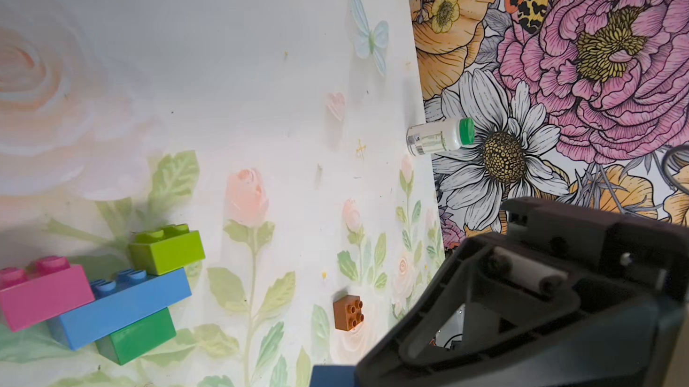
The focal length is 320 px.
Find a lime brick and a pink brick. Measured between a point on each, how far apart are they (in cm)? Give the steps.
Lime brick: at (164, 250), depth ≈ 20.0 cm
Pink brick: at (29, 297), depth ≈ 15.1 cm
Offset in the image plane ≈ 3.8 cm
Depth offset = 20.0 − 15.1 = 4.9 cm
Distance = √(offset in the image plane² + depth offset²) = √(3.8² + 4.9²) = 6.2 cm
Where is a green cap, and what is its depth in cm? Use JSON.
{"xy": [468, 131], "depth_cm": 50.5}
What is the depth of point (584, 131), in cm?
57.0
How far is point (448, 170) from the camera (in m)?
0.71
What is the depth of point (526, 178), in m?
0.64
